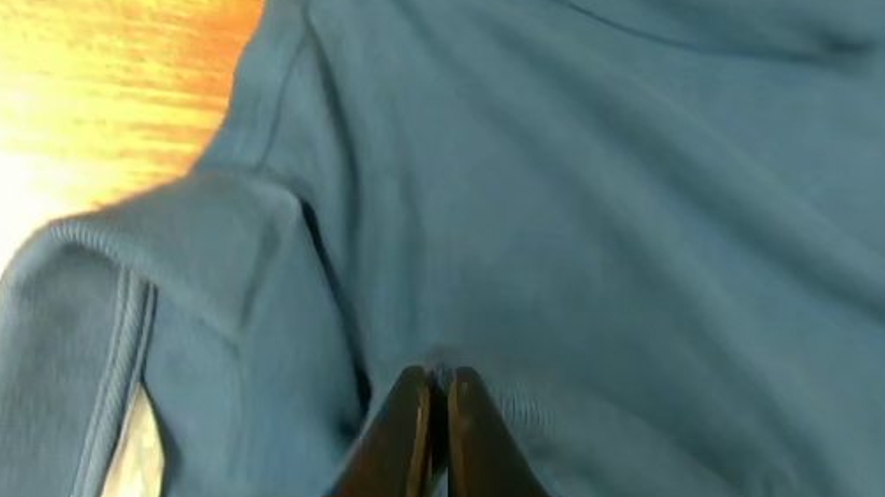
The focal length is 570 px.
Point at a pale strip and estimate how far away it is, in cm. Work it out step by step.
Pixel: (140, 448)
Opposite edges: (117, 447), (162, 456)
Span in the image = √((162 - 117)² + (456 - 447)²) = 46 px
Real span ≈ 1.2 cm
Distance = focal length · real span / span in the image = 570 · 1.2 / 46 = 14.9 cm
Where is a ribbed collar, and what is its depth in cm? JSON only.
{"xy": [78, 233], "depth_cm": 15.9}
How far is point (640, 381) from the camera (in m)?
0.212
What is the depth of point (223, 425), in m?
0.163
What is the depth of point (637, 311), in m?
0.217
